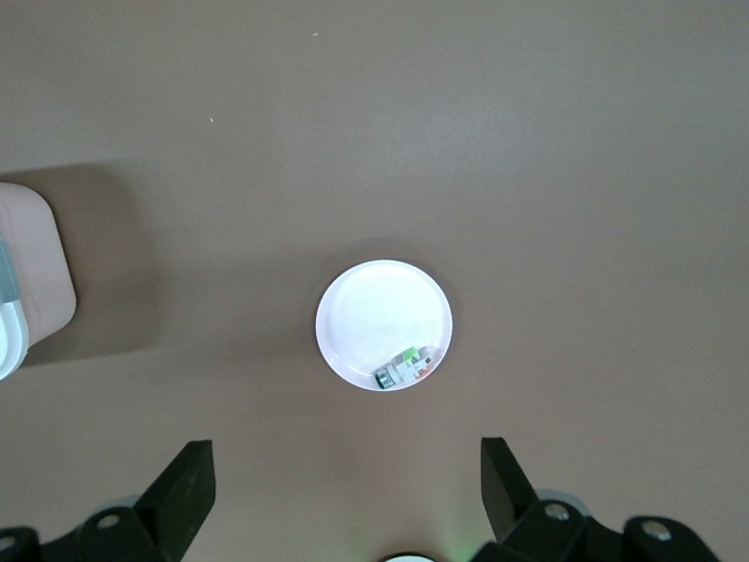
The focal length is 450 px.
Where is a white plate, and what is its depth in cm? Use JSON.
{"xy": [383, 309], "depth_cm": 62.2}
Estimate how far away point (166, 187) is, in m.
0.590
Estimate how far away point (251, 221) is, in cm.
60.0
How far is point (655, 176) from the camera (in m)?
0.594
